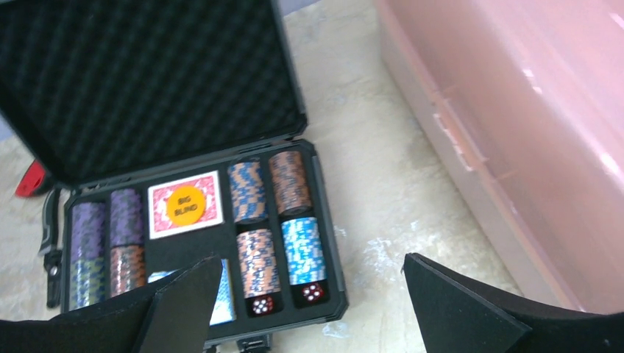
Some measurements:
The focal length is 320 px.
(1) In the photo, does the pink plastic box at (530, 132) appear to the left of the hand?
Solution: Nope.
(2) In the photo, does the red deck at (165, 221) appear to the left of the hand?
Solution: Yep.
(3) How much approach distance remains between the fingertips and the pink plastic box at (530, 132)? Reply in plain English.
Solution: Looking down the gripper's axis, the fingertips are behind the pink plastic box at (530, 132) by 10.7cm.
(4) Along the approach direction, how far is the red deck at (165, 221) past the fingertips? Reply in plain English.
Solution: The along-axis distance from the fingertips to the red deck at (165, 221) works out to 16.6cm.
